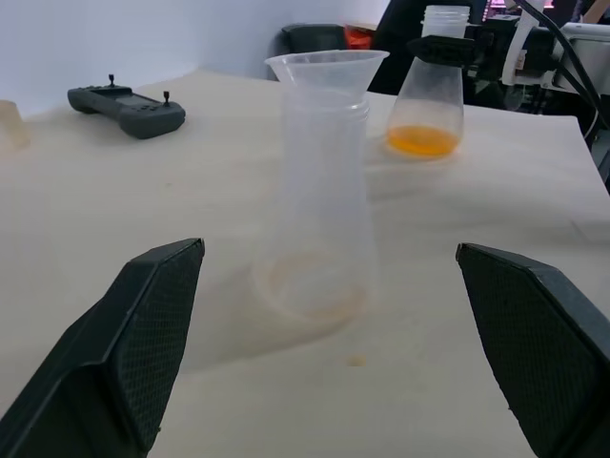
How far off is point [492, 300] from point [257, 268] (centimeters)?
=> approx. 20.7 cm
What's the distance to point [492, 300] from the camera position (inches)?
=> approx. 3.3 in
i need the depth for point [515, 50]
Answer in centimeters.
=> approx. 36.2 cm
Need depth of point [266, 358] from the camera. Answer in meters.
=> approx. 0.211 m
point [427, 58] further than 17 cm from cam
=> yes
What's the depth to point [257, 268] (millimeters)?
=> approx. 277 mm
